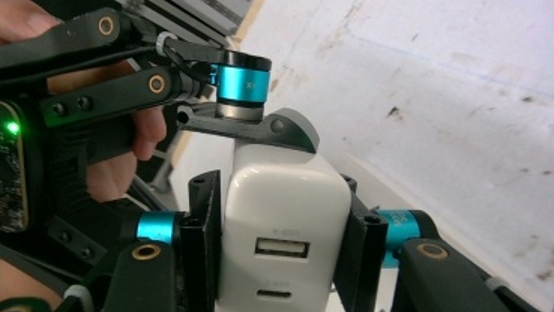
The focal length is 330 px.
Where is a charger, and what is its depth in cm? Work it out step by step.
Location: (281, 201)
Endpoints: (222, 235), (335, 260)
Size in the image = √((335 - 222)² + (260 - 235)²) = 116 px
True size ≈ 2.9 cm
Distance from the camera = focal length · true size / size in the image = 330 · 2.9 / 116 = 8.2 cm
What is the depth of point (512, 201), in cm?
16.4
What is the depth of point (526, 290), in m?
0.150
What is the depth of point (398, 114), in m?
0.232
